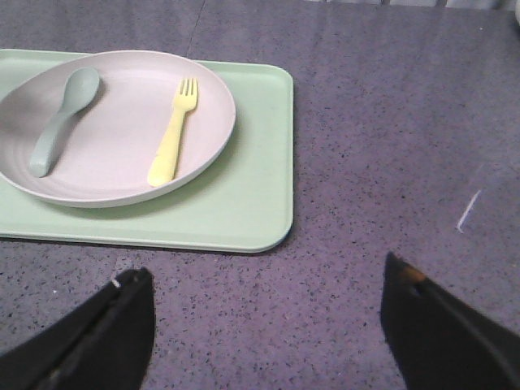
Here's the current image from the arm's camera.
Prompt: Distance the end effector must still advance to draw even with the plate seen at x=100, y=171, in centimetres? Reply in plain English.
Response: The plate seen at x=100, y=171 lies ahead of the gripper tips, along the gripper axis, by 24.7 centimetres.

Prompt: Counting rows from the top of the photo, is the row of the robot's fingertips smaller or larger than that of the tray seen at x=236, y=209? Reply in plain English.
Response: The row number is larger for the robot's fingertips.

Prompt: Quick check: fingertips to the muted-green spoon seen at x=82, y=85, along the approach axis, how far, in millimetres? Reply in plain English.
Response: In the pointing direction, the distance still to close between the jaws and the muted-green spoon seen at x=82, y=85 is 355 millimetres.

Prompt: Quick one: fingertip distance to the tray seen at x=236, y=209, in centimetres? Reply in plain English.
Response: From the end effector fingertips to the tray seen at x=236, y=209 it is 22.3 centimetres.

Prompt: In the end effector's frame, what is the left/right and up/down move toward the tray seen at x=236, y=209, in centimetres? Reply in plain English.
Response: The alignment correction needed for the tray seen at x=236, y=209 in the gripper frame is 2.3 centimetres to the left and 6.6 centimetres down.

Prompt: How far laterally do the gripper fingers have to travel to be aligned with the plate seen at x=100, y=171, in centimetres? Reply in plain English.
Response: For the fingers to line up with the plate seen at x=100, y=171, the hand should shift 14.7 centimetres to the left.

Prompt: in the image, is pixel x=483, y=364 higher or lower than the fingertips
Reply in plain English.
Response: In the image, pixel x=483, y=364 appears lower than the fingertips.

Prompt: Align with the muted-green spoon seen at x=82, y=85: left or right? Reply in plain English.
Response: With the gripper as reference, the muted-green spoon seen at x=82, y=85 sits to the left.

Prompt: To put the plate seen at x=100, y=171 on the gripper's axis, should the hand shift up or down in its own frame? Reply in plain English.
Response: To aim directly at the plate seen at x=100, y=171, the end effector must shift, in its own frame, down.

